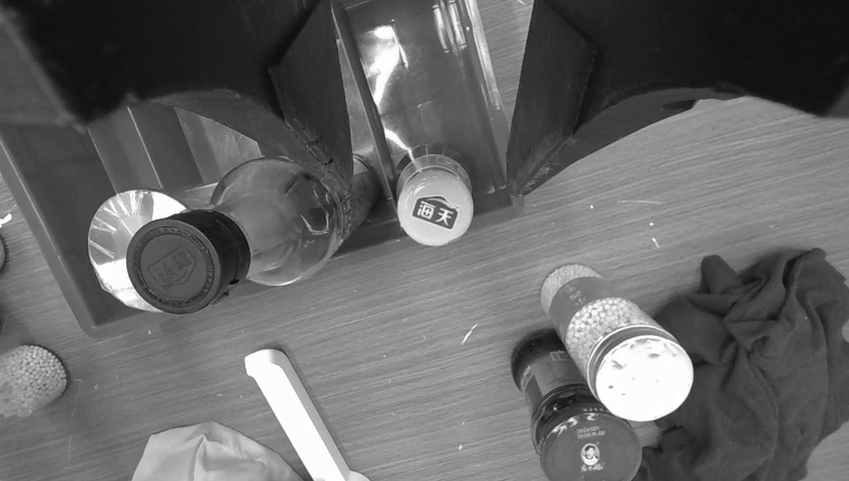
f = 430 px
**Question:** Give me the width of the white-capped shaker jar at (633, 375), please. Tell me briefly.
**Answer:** roughly 57 mm

